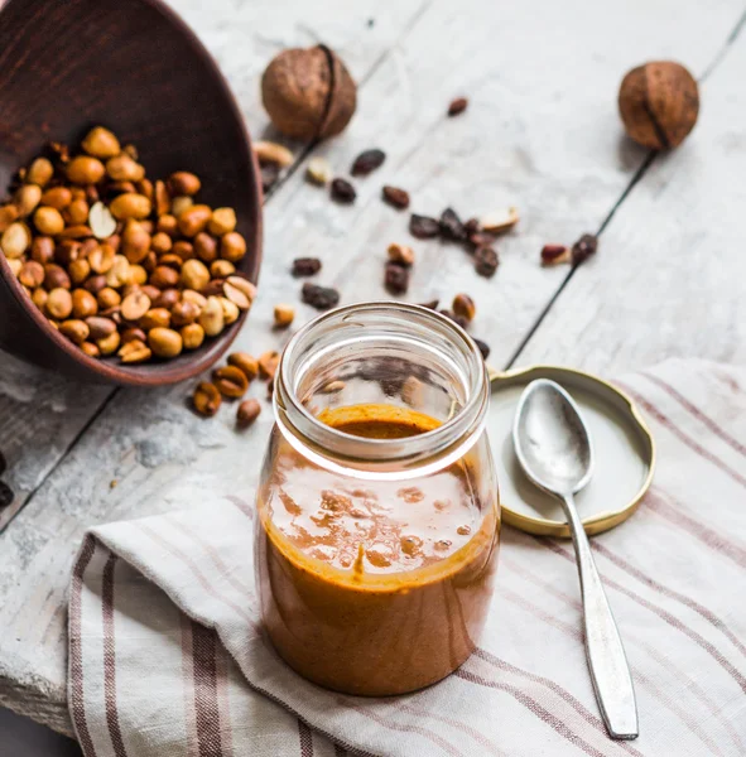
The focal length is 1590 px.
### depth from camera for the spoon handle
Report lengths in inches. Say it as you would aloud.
seventeen inches

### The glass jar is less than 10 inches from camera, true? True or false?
false

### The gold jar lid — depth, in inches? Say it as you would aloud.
nineteen inches

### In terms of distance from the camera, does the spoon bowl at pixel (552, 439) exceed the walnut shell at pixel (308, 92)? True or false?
false

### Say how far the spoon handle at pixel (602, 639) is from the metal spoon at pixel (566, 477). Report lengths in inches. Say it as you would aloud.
two inches

